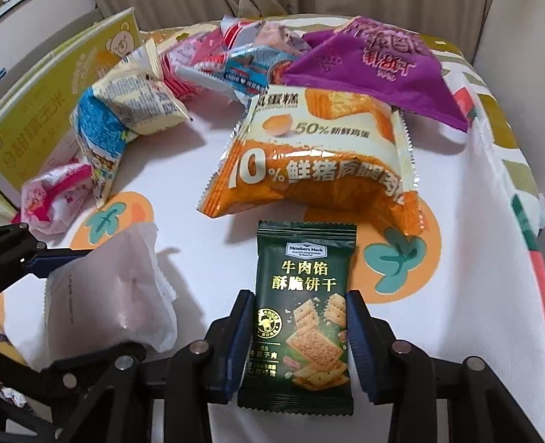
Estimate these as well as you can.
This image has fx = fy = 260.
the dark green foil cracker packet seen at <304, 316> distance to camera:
0.107 metres
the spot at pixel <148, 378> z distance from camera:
0.064 metres
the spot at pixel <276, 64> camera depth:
0.166 metres
